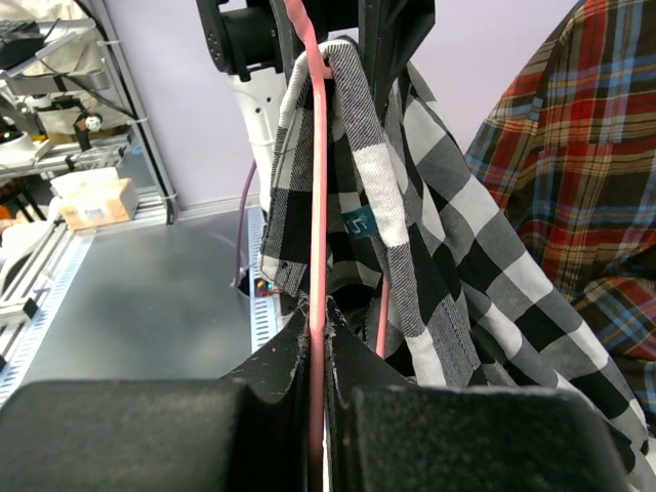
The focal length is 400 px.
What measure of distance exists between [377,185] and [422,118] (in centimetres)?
10.9

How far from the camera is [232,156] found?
0.871 metres

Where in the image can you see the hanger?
(318, 205)

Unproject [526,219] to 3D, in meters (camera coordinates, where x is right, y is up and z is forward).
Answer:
(0.248, 0.037, 0.498)

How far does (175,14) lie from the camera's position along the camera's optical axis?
700 mm

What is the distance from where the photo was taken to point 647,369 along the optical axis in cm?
42.0

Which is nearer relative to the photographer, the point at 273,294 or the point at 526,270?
the point at 526,270

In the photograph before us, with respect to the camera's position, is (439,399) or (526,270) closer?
(439,399)

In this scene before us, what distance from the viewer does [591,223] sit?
0.453m

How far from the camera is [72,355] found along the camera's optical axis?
603 mm

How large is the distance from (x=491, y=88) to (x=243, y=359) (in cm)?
76.7

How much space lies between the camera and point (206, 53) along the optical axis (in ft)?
2.441

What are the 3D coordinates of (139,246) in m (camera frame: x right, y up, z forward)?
(-0.386, 0.006, 0.821)

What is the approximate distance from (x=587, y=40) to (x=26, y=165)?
136.3 cm

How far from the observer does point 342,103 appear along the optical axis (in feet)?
0.491

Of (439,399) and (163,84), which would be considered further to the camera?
(163,84)

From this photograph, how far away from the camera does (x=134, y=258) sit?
790mm

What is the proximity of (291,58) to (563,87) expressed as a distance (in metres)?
0.320
